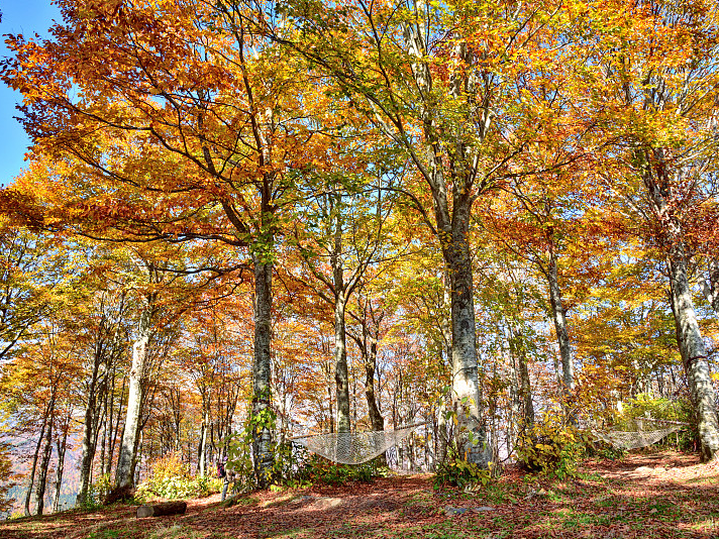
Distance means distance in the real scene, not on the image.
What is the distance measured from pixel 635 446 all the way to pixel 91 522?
34.4 feet

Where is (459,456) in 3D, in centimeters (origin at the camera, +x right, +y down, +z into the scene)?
(128, 240, 525)

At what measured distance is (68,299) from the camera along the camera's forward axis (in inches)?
383

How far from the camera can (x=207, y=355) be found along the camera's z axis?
15.4 metres

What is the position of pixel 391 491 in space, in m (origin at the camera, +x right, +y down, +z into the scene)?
(0.48, 3.39, 6.23)

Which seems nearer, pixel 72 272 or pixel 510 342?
pixel 510 342

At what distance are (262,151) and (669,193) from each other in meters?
7.42

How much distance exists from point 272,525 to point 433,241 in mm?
7561

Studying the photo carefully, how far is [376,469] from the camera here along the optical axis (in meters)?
8.29

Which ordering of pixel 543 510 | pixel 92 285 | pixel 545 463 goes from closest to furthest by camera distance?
pixel 543 510
pixel 545 463
pixel 92 285

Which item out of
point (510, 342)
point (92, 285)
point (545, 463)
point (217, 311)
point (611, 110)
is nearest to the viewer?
point (545, 463)

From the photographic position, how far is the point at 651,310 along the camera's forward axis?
597 inches

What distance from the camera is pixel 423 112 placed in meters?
6.04

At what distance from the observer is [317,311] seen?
1098 cm

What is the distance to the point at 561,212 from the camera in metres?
8.47

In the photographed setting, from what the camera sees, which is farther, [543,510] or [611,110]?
[611,110]

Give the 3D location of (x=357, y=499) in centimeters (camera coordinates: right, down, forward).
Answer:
(-3, 321, 567)

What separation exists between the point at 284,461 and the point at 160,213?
15.3 feet

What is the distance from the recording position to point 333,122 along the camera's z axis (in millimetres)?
8243

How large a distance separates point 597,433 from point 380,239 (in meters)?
5.94

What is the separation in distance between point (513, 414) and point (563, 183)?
4.37m

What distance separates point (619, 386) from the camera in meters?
16.5
